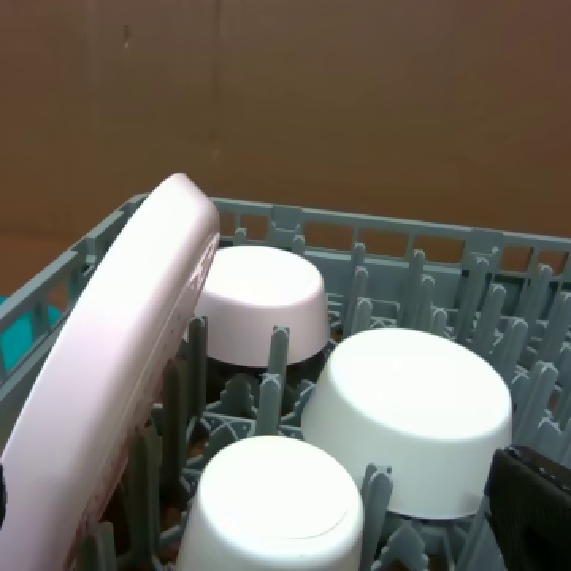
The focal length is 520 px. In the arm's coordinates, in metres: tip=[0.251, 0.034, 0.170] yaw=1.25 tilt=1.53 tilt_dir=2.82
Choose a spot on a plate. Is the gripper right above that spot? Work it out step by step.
Plate: pixel (116, 381)
Where the gripper would land: below the picture
Gap right in the picture ≈ -0.033 m
Gap up in the picture ≈ 0.043 m
Picture right, in the arm's axes = (cos(yaw), sin(yaw)) = (cos(1.25), sin(1.25)) = (0.315, 0.949)
Picture up, in the arm's axes = (-sin(yaw), cos(yaw)) = (-0.949, 0.315)
Move = gap right × picture right + gap up × picture up = -0.033 × (0.315, 0.949) + 0.043 × (-0.949, 0.315) = (-0.051, -0.018) m
Goal = tip + move = (0.251, 0.034) + (-0.051, -0.018) = (0.200, 0.016) m
Length of the move = √((-0.051)² + (-0.018)²) = 0.054 m
Lined up (within 0.02 m)? 0.054 ≥ 0.02, so no
